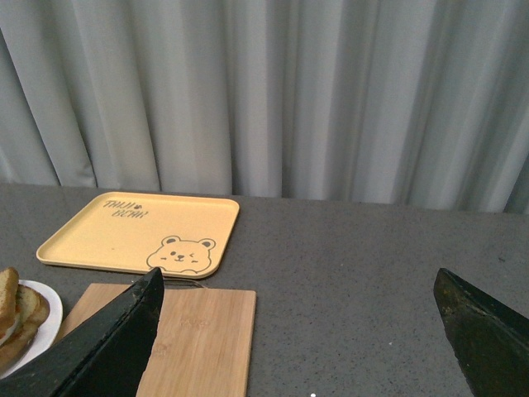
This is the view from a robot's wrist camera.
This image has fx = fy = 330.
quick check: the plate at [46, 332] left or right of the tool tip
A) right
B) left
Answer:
B
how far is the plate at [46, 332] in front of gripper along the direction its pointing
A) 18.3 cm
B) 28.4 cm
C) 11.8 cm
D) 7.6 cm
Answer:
A
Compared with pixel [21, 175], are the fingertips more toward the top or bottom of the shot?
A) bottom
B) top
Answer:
A
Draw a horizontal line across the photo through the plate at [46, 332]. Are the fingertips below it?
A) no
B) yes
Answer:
A
